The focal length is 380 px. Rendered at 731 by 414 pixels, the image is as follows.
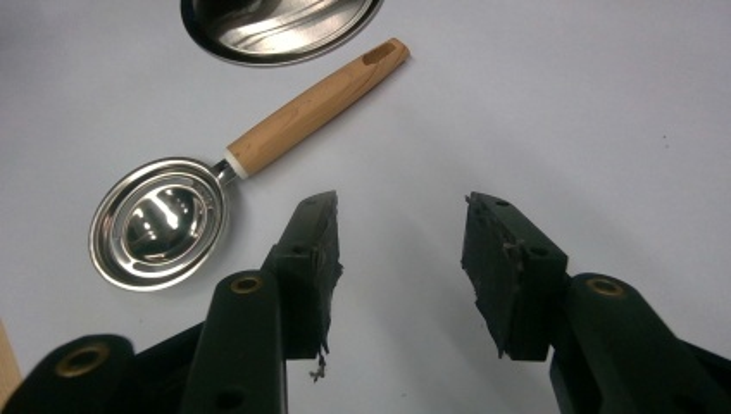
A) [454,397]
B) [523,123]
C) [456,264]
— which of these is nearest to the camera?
[454,397]

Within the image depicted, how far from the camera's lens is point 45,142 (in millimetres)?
233

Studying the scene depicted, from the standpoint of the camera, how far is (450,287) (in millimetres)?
178

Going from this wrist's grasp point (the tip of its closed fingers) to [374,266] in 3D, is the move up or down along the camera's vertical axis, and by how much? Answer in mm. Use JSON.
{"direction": "down", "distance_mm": 23}

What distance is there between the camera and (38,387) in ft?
0.168

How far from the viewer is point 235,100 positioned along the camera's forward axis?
0.231m

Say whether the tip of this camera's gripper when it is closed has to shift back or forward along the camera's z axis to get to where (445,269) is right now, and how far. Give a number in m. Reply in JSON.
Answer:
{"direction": "forward", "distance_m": 0.069}

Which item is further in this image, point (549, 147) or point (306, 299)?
point (549, 147)

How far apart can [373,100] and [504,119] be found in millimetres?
75

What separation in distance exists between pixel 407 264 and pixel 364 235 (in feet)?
0.086

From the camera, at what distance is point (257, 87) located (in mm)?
233

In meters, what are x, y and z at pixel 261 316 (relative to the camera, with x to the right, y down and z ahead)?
(-0.017, 0.018, 0.063)

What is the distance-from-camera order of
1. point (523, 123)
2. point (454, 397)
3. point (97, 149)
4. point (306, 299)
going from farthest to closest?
point (97, 149)
point (523, 123)
point (454, 397)
point (306, 299)

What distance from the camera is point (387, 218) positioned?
0.194 metres

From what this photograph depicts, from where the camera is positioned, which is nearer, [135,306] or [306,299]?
[306,299]

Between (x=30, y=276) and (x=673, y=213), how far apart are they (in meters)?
0.332

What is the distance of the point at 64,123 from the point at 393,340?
0.798 feet

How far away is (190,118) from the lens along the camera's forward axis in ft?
0.752

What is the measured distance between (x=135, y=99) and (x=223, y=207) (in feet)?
0.368

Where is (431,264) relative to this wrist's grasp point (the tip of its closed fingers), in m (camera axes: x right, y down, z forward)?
(0.024, 0.022, 0.070)

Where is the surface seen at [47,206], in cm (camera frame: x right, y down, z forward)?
(-18.4, 0.0, 21.5)

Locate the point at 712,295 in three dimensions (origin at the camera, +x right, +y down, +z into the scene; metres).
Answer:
(0.155, 0.040, 0.166)

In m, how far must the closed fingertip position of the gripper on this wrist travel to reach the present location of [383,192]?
0.088

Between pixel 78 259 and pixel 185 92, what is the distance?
0.378 ft

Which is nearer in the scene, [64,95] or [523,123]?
[523,123]

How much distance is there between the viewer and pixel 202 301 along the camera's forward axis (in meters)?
0.187

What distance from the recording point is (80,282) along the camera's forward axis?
0.196 metres
